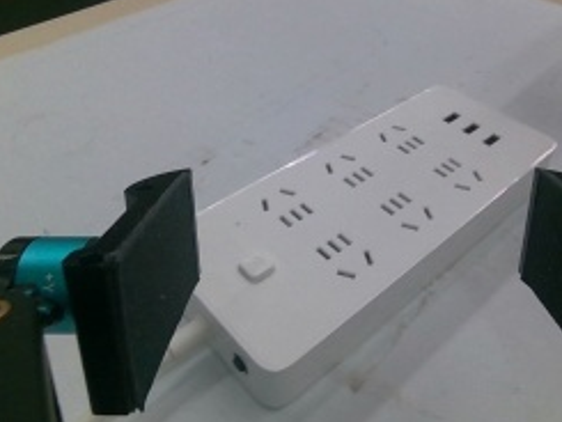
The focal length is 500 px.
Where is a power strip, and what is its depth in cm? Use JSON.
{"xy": [336, 237], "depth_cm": 22.4}
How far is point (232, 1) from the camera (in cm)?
49.8
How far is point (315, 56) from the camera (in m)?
0.419
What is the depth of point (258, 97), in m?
0.366
